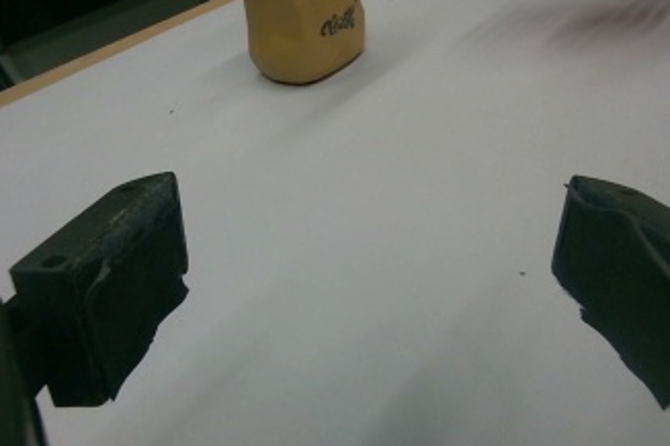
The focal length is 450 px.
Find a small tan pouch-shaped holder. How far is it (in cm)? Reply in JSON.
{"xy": [302, 3], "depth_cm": 26.7}
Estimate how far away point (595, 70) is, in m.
0.264
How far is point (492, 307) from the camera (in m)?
0.159
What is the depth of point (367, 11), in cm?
38.8
